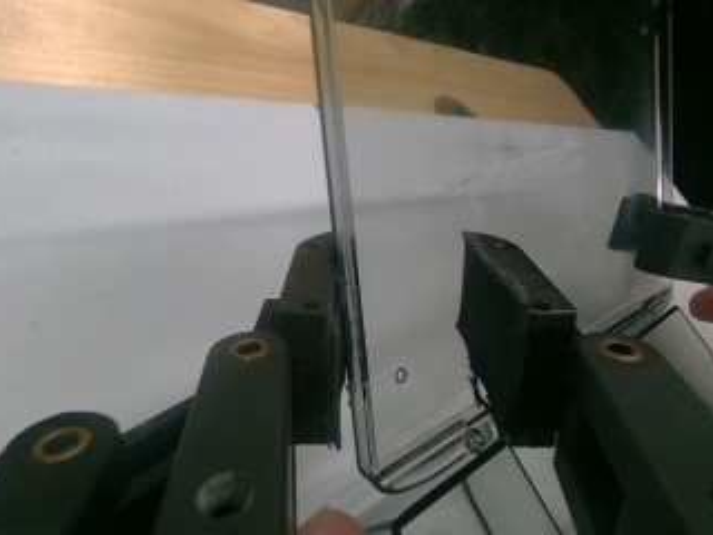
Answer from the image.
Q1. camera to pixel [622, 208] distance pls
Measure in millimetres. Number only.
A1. 188

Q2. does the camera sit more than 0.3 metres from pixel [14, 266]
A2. Nope.

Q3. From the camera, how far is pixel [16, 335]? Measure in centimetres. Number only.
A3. 11.5

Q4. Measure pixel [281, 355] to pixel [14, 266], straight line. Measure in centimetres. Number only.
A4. 9.3

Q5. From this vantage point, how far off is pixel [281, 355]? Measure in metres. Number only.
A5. 0.071

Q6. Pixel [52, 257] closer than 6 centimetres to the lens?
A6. Nope.

